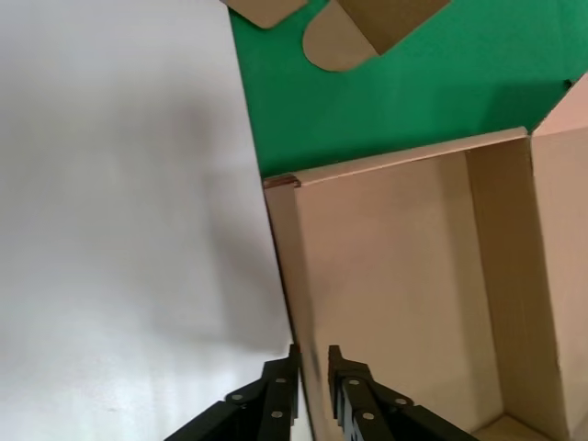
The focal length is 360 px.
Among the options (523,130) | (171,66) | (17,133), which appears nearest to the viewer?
(17,133)

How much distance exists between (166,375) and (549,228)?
27.1 centimetres

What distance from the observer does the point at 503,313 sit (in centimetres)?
28.5

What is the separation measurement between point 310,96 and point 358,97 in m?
0.035

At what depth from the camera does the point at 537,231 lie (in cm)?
25.0

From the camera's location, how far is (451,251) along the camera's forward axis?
279 millimetres

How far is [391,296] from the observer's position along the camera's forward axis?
0.259 meters

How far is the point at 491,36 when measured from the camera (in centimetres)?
28.4

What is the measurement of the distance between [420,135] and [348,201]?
77 millimetres

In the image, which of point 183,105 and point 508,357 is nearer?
point 183,105

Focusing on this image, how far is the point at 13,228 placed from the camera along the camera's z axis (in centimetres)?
16.9

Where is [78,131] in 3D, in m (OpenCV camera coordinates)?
(-0.108, -0.045, 0.178)

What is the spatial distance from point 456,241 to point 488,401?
14.1 centimetres

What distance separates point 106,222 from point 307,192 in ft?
0.384

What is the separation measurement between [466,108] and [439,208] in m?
0.081

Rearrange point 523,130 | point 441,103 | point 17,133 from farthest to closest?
point 441,103, point 523,130, point 17,133

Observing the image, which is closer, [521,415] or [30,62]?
[30,62]

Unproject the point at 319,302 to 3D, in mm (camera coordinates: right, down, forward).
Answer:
(15, 53, 238)

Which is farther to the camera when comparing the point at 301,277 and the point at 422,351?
the point at 422,351

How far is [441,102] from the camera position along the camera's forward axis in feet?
0.882

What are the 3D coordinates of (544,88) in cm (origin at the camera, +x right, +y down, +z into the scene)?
(21.7, -11.7, 31.0)

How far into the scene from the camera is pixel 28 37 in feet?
0.553

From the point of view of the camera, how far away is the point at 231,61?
0.206 meters
